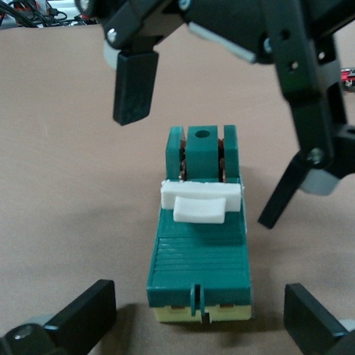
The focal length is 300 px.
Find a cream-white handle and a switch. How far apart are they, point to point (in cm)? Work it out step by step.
Cream-white handle: at (201, 202), depth ~ 13.7 cm
Switch: at (201, 255), depth ~ 13.3 cm
Gap across the image ~ 2.3 cm
Depth gap = 13.7 - 13.3 = 0.4 cm
Distance = sqrt(gap across the image**2 + depth gap**2) = sqrt(2.3**2 + 0.4**2) = 2.3 cm
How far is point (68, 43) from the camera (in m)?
0.515
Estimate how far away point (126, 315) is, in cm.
14.3
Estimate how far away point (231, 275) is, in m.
0.125
